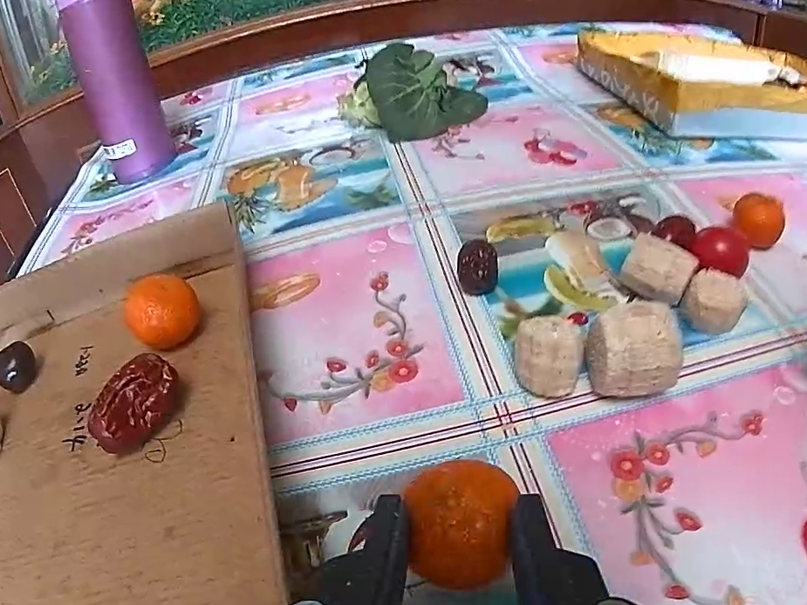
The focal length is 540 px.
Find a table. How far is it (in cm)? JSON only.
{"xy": [681, 498], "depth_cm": 16.8}
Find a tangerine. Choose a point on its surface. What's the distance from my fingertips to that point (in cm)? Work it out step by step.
Where the fingertips would meet: pixel (459, 509), depth ≈ 13.1 cm
Tangerine: pixel (461, 522), depth ≈ 11.5 cm
Forward = object depth − fingertip depth = 11.5 − 13.1 = -1.6 cm
Right of the fingertips ≈ 0.0 cm
Down from the fingertips ≈ -0.1 cm
Total distance = √(forward² + right² + down²) = √((-1.6)² + 0.0² + (-0.1)²) = 1.6 cm
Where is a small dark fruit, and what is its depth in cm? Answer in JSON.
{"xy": [14, 365], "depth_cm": 20.7}
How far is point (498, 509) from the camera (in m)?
0.12
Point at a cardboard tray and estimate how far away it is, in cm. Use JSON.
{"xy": [53, 567], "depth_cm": 15.2}
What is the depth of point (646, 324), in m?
0.18
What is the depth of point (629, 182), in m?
0.31
